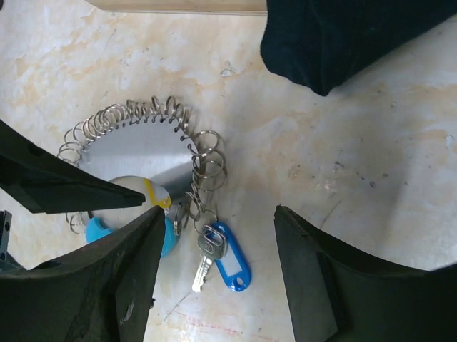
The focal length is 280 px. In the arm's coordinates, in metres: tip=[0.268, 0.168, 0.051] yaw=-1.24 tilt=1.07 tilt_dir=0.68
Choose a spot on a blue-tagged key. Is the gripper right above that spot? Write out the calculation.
Blue-tagged key: pixel (233, 267)
Spot straight below the gripper: (254, 209)
Offset right in the picture ≈ -0.016 m
Offset up in the picture ≈ -0.039 m
Picture right, in the arm's axes = (cos(yaw), sin(yaw)) = (cos(-1.24), sin(-1.24)) = (0.325, -0.946)
Picture up, in the arm's axes = (-sin(yaw), cos(yaw)) = (0.946, 0.325)
Move = offset right × picture right + offset up × picture up = -0.016 × (0.325, -0.946) + (-0.039) × (0.946, 0.325) = (-0.042, 0.002) m
Goal = tip + move = (0.268, 0.168) + (-0.042, 0.002) = (0.226, 0.170) m
Length of the move = √((-0.042)² + 0.002²) = 0.042 m
Lined up (within 0.02 m)? 0.042 ≥ 0.02, so no
